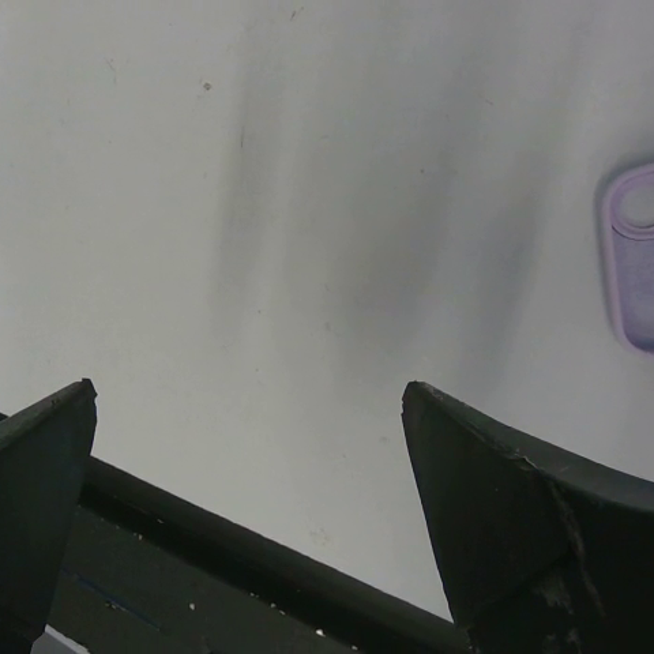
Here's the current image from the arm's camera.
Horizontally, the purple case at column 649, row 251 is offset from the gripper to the right.
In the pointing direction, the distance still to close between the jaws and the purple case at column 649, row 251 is 74 mm.
